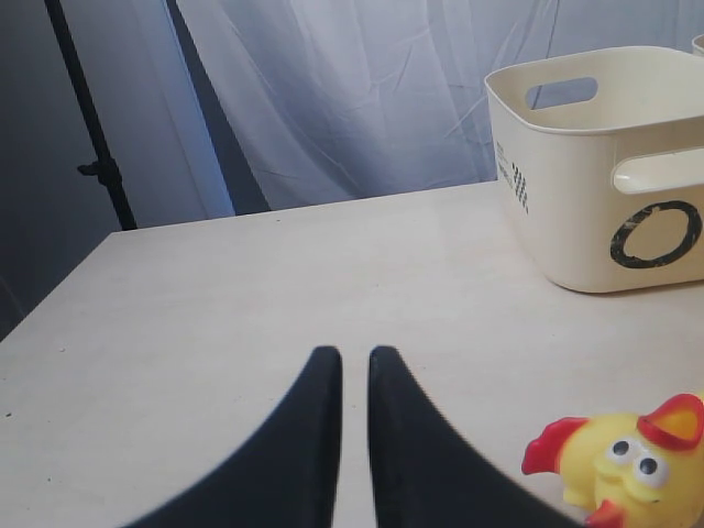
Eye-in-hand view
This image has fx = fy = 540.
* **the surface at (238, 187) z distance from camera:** 104.1 centimetres
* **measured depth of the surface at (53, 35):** 85.8 centimetres
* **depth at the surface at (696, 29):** 71.2 centimetres
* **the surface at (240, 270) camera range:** 59.3 centimetres
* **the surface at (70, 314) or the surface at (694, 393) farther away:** the surface at (70, 314)
